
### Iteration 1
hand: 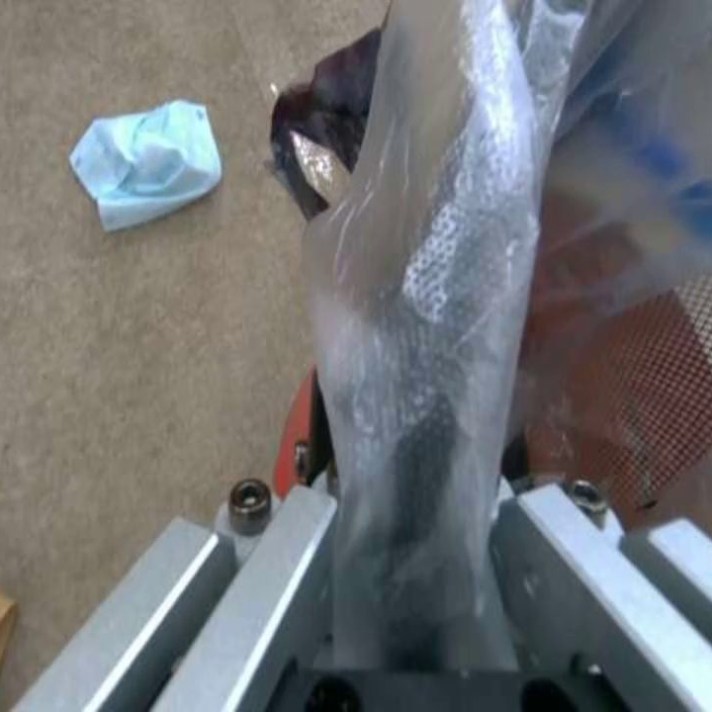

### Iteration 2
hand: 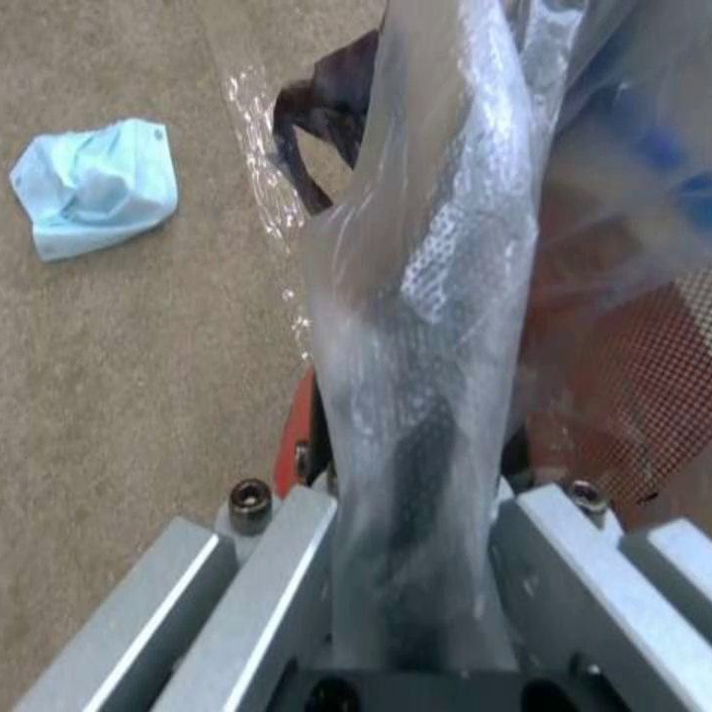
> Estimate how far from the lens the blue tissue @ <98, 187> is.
361 millimetres
